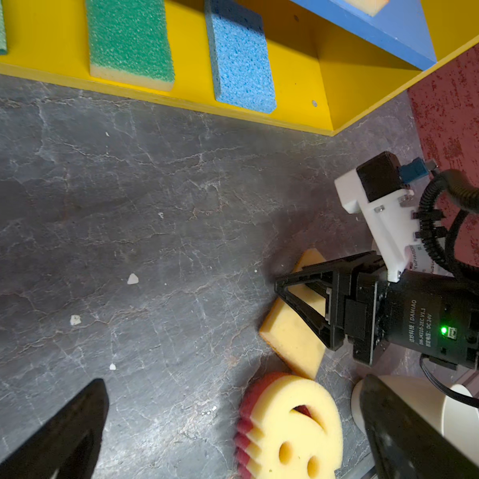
Which item is farther from the fingertips of the robot's gripper, the yellow sponge at (283,331) or the blue sponge at (243,85)?
The blue sponge
Of the orange-faced sponge at (289,440) and the green sponge at (129,44), which would the gripper's fingertips have to travel farther to reach?
The green sponge
